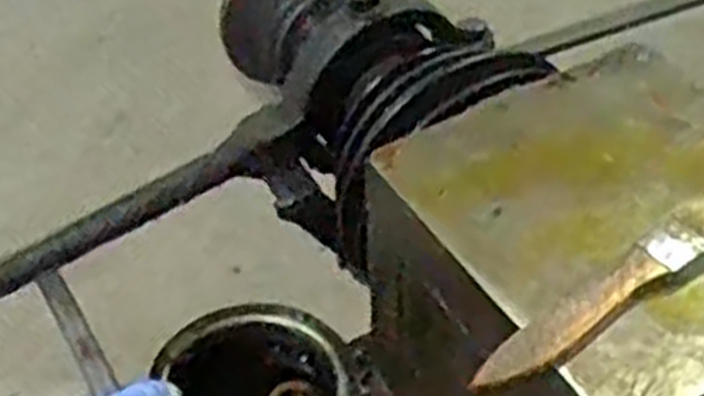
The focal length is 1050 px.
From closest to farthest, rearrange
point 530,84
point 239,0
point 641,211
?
point 641,211 → point 530,84 → point 239,0

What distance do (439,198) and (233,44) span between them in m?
0.264

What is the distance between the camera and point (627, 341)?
0.390 meters

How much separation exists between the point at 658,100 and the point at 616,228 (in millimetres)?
80

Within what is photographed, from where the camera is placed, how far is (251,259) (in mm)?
1855

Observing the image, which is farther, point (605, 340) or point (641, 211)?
point (641, 211)

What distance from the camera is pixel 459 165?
0.466 meters

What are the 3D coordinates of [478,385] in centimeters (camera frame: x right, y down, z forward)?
(4.5, 6.6, 37.1)

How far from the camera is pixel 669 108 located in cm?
48.4

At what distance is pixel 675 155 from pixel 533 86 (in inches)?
2.91

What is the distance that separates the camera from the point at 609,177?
45.1 centimetres

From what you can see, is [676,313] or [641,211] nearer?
[676,313]

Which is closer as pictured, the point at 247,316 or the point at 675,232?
the point at 675,232

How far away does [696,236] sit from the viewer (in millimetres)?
410

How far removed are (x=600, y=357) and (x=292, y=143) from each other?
25.6 cm

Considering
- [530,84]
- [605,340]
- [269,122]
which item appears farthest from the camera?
[269,122]

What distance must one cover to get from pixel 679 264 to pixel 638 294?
21 millimetres

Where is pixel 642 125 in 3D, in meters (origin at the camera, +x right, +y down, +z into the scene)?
(0.129, -0.032, 0.474)

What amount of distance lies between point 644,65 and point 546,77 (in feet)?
0.147

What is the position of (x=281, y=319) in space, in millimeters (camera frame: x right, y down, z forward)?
(-48, 83, 717)

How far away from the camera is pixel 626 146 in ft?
1.522

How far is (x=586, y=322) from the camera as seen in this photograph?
1.277 ft

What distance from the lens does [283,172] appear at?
58.9 cm
